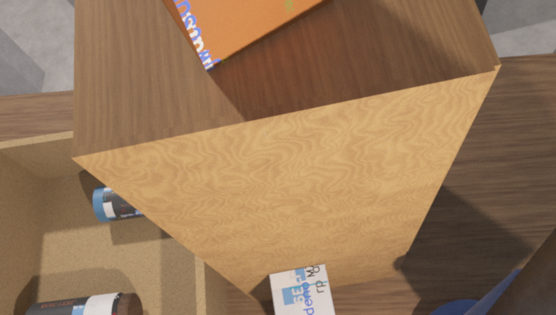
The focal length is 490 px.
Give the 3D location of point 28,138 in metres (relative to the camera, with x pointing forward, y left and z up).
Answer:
(0.690, 0.348, 0.026)

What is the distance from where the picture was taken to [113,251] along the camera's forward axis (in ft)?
2.404

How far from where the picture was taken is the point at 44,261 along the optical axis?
0.740m

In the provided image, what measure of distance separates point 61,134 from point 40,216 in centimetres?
16.6

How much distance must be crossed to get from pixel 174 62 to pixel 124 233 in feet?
1.831

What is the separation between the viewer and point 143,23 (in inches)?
9.84

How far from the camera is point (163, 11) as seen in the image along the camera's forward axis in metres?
0.252

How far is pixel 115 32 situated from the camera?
9.85 inches

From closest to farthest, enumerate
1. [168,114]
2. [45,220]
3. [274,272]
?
[168,114], [274,272], [45,220]

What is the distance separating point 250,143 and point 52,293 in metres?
0.608

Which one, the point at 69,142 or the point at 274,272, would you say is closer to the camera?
the point at 274,272

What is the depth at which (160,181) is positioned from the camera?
263 millimetres

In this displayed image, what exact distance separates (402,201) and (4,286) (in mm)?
567

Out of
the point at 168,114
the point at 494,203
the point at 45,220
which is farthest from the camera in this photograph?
the point at 45,220

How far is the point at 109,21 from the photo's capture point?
0.832 feet

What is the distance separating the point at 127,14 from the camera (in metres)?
0.254

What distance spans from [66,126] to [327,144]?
0.696 meters

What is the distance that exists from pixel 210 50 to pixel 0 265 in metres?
0.591

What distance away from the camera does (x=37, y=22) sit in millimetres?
2159

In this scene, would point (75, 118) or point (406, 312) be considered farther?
point (406, 312)

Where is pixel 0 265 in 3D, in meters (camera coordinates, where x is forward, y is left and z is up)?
(0.665, 0.372, -0.145)

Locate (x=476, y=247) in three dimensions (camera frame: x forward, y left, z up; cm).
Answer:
(67.1, -26.9, -12.2)

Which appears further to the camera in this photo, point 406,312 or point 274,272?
point 406,312
